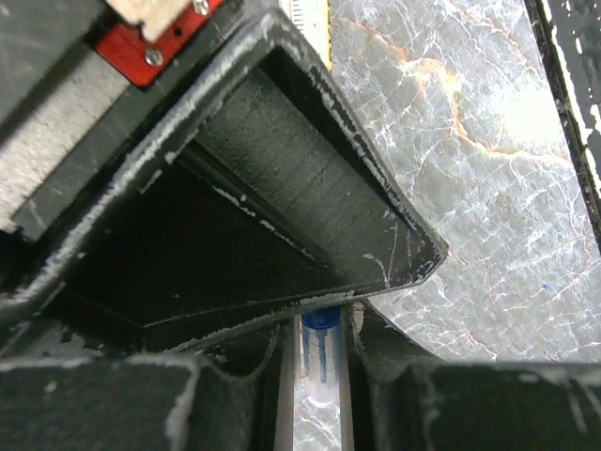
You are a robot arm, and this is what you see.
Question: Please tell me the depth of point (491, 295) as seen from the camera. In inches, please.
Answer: about 10.2 inches

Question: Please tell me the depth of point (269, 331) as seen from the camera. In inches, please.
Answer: about 3.6 inches

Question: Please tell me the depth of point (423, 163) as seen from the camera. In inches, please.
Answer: about 9.4 inches

